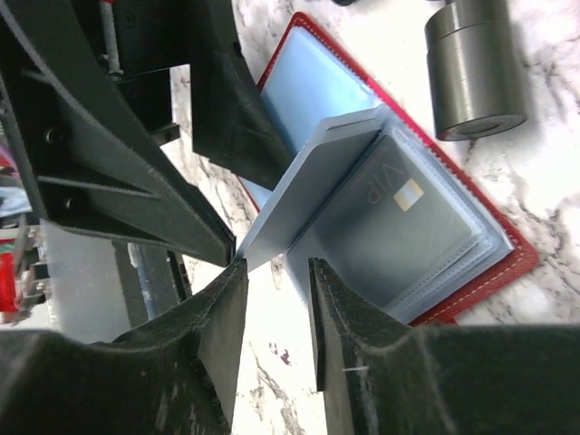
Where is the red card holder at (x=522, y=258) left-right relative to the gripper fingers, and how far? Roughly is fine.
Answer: Right: 9 cm
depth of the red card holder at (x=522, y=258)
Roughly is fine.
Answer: 12 cm
